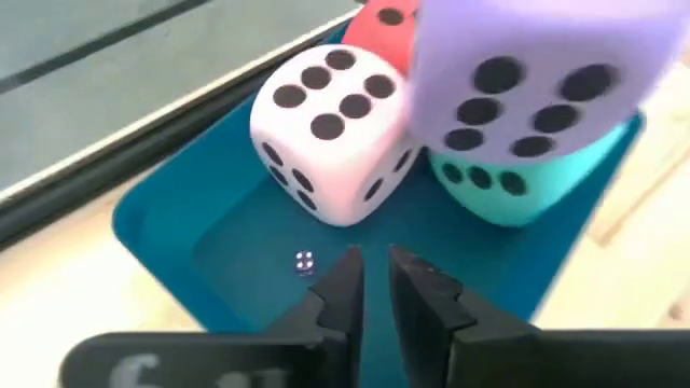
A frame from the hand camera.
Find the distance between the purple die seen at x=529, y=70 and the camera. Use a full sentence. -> The camera depth at the purple die seen at x=529, y=70 is 4.3 inches.
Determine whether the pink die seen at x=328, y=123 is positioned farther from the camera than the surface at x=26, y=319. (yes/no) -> no
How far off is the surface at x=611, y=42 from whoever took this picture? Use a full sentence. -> From the lens, the surface at x=611, y=42 is about 3.9 inches away.
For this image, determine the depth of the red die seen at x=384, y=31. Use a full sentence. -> The range from the camera to the red die seen at x=384, y=31 is 8.1 inches.
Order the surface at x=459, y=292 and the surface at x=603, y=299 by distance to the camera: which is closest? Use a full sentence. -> In the depth comparison of the surface at x=459, y=292 and the surface at x=603, y=299, the closer one is the surface at x=459, y=292.
